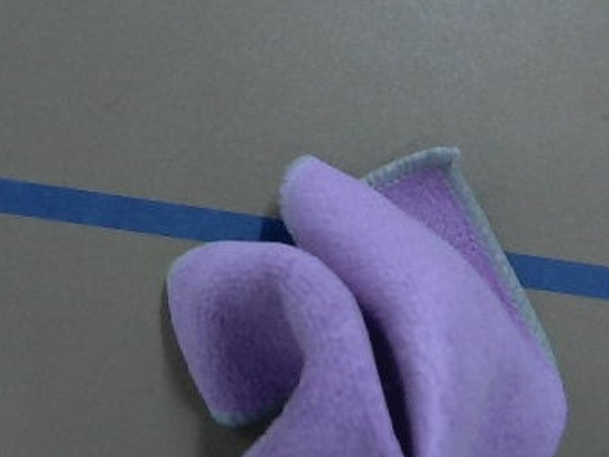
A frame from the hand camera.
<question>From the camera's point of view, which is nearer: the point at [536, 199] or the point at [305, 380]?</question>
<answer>point at [305, 380]</answer>
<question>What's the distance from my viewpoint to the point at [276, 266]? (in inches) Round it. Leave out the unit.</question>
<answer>8</answer>
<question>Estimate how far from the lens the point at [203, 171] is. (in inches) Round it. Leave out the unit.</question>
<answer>10</answer>
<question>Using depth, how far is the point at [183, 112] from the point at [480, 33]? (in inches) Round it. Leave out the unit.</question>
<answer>4</answer>
